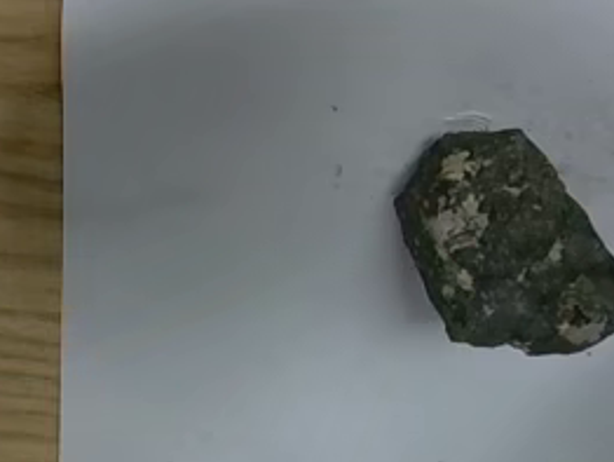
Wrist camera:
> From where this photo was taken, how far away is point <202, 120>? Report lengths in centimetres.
11.9
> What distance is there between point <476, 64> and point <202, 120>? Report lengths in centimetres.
3.5
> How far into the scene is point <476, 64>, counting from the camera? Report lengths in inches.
4.5
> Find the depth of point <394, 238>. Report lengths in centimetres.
12.5
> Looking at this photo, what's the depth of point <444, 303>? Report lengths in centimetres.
11.4
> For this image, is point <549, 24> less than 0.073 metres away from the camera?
No
